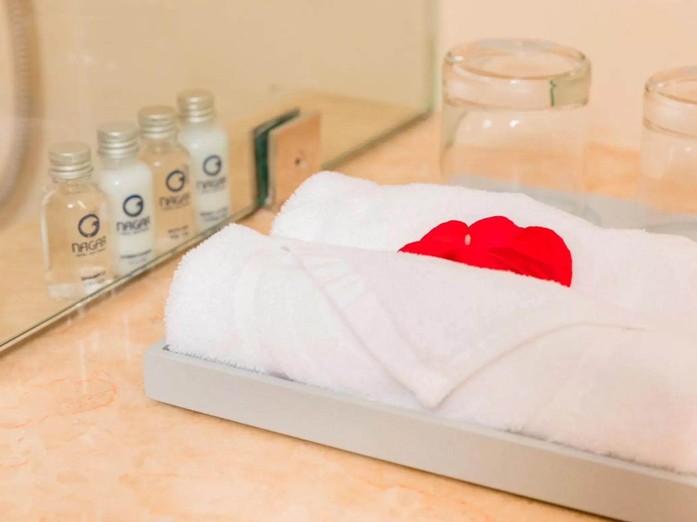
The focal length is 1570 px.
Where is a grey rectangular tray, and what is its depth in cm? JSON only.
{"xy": [628, 216], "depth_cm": 77.1}
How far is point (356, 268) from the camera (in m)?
0.583
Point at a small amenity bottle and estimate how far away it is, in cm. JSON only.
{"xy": [125, 196], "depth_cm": 68.7}
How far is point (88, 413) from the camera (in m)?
0.615
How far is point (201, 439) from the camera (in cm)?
59.8
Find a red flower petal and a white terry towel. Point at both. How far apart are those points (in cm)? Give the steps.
Red flower petal: pixel (500, 248), depth ≈ 59.5 cm
White terry towel: pixel (456, 343), depth ≈ 56.1 cm
Offset in the image plane ≈ 3.8 cm
Depth offset = 59.5 − 56.1 = 3.4 cm
Straight-line distance = √(offset in the image plane² + depth offset²) = √(3.8² + 3.4²) = 5.1 cm
